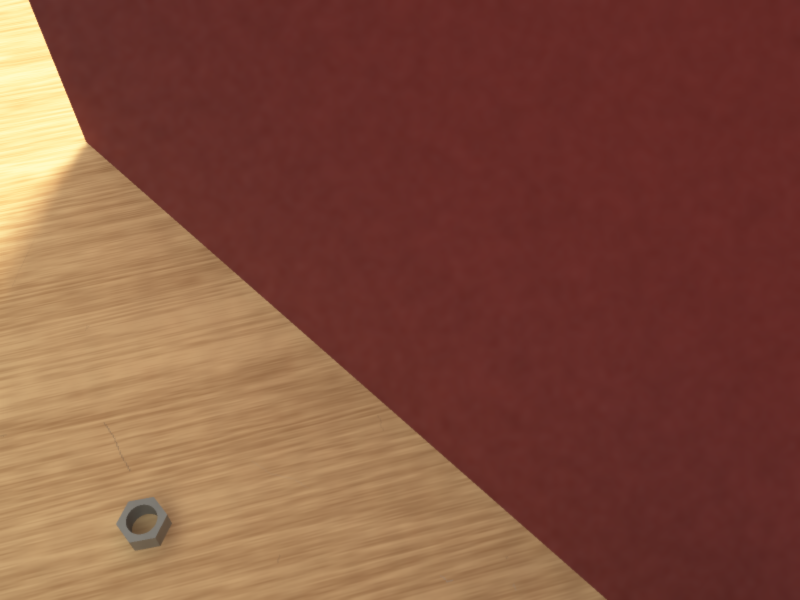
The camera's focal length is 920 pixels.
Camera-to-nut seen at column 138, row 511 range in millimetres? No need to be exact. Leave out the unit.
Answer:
204
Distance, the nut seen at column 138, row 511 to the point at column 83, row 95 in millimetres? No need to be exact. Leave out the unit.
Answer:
116
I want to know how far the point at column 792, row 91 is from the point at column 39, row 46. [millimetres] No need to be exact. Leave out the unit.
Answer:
275
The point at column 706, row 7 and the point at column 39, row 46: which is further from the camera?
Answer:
point at column 39, row 46
